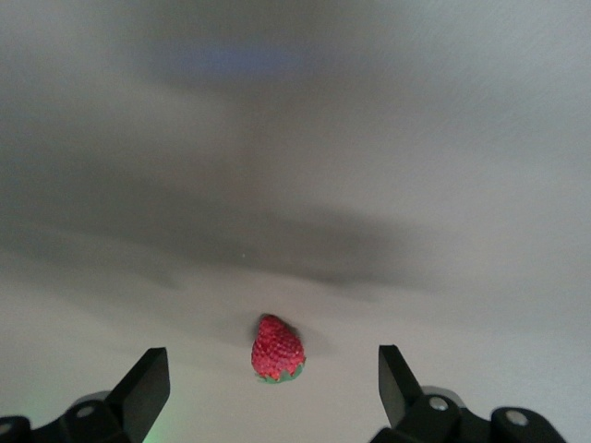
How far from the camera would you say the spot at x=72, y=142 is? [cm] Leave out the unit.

15.9

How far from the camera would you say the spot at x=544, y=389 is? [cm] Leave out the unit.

22.3

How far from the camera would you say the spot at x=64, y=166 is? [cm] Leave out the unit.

16.6

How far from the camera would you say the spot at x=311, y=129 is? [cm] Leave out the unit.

14.5

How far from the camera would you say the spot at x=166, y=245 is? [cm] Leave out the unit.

18.8

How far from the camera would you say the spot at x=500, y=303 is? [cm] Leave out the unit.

18.6

